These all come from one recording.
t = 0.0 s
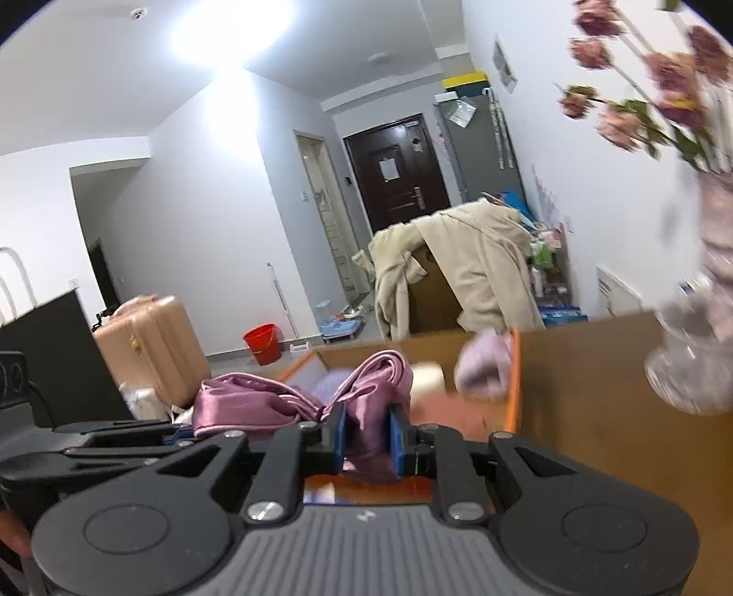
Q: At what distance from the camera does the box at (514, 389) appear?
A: Approx. 29cm
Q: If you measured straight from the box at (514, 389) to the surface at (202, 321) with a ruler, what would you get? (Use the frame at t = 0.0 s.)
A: Approx. 361cm
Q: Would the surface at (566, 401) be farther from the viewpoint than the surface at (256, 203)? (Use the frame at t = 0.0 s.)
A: No
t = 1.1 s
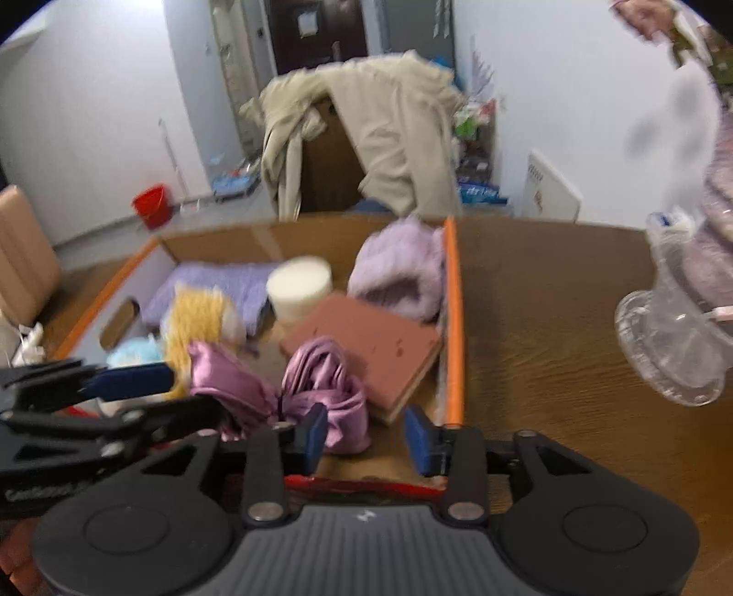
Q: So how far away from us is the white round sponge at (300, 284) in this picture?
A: Approx. 29cm
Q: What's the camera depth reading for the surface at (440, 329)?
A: Approx. 24cm
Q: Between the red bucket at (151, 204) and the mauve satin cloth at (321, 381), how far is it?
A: Approx. 288cm
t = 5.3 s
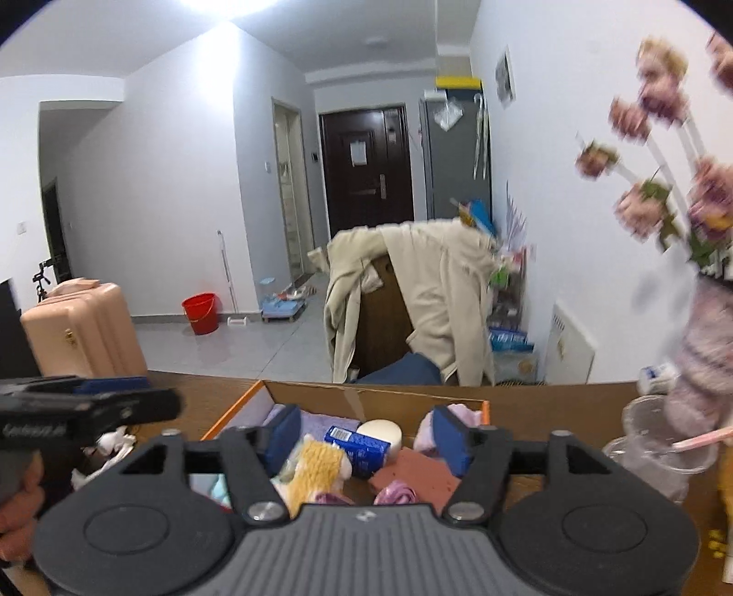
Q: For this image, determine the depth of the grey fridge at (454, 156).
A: Approx. 248cm
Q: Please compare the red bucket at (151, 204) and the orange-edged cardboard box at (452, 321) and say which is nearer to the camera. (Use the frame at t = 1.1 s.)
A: The orange-edged cardboard box
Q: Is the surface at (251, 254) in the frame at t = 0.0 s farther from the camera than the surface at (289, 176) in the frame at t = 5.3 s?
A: No
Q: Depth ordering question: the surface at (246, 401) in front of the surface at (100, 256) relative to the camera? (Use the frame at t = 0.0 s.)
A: Yes
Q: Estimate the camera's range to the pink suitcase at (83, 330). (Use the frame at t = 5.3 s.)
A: Approx. 45cm
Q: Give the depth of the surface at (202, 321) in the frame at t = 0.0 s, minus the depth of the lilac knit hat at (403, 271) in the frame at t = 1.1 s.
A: 311cm
